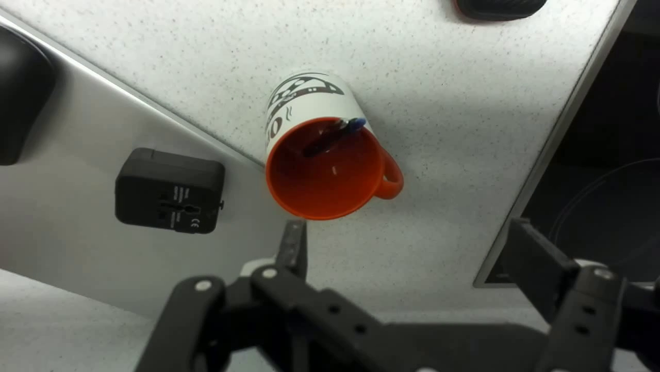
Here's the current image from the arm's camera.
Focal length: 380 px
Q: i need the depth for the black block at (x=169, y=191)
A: It's roughly 288 mm from the lens.
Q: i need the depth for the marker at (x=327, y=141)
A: It's roughly 265 mm from the lens.
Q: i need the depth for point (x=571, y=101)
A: It's roughly 367 mm from the lens.
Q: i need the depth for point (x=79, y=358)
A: It's roughly 479 mm from the lens.
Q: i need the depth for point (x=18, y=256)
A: It's roughly 349 mm from the lens.
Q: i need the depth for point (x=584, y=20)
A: It's roughly 326 mm from the lens.
